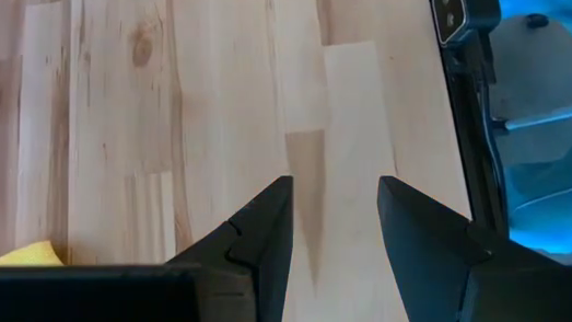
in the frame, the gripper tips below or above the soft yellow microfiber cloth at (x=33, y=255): above
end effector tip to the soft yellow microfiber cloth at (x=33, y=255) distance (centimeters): 28
